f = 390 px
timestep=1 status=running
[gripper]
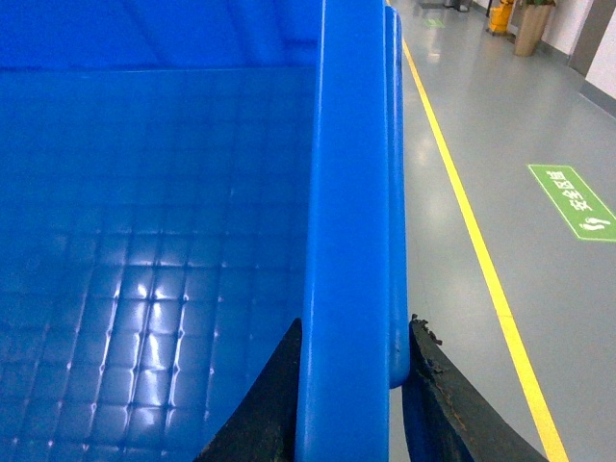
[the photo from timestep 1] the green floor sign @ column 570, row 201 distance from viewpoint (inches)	80.4
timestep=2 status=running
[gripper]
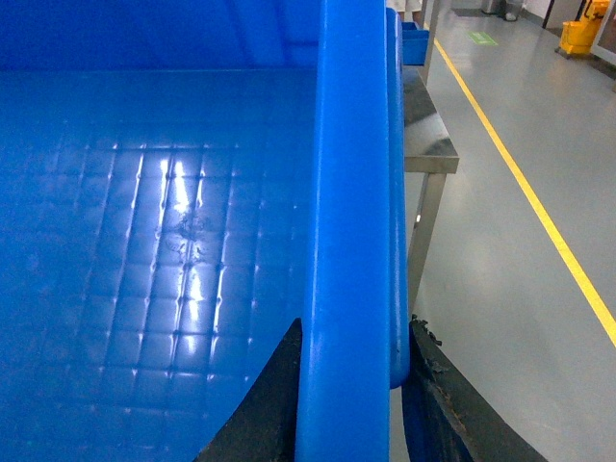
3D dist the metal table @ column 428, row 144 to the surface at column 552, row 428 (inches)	35.8
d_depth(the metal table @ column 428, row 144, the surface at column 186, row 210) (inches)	23.8
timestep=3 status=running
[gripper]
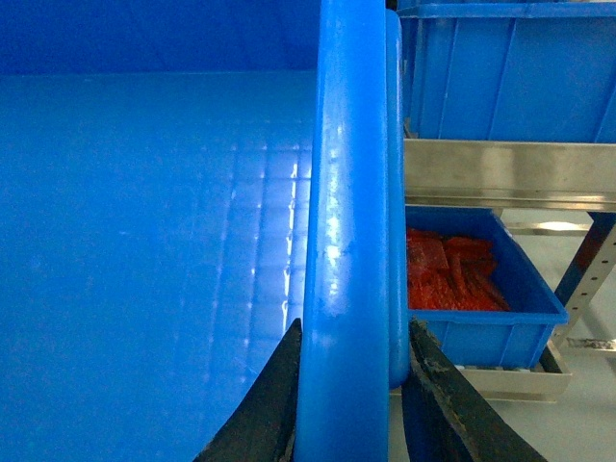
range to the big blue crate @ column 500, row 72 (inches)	18.5
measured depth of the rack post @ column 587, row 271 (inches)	32.4
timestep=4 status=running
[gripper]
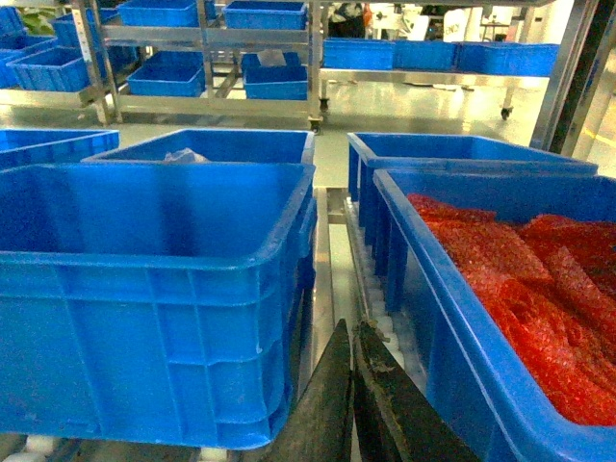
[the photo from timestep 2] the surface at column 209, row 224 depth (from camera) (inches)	9.4
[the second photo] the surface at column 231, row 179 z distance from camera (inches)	9.9
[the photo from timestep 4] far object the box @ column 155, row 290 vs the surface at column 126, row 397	surface at column 126, row 397
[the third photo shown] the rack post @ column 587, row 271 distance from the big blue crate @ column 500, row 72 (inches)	22.5
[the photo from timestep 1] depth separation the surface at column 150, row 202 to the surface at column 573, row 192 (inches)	72.7
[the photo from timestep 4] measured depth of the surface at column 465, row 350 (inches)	8.0
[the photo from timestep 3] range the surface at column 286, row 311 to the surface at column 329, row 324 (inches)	6.1
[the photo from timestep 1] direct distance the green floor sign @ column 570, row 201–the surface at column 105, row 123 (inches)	91.4
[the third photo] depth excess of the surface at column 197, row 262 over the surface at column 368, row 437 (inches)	7.1
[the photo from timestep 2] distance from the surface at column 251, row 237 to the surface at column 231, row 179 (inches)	1.6
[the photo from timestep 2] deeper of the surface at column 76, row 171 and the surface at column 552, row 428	surface at column 552, row 428
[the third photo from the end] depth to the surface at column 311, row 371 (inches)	2.8
